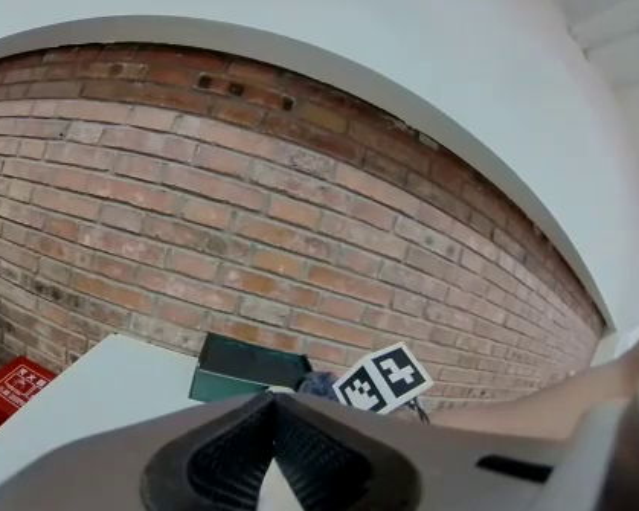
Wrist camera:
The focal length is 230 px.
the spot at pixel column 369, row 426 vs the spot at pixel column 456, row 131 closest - The spot at pixel column 369, row 426.
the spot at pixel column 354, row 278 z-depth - 22 in.
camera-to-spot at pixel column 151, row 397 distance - 11 in.
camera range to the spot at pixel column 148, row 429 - 2 in.
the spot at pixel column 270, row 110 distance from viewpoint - 18 in.
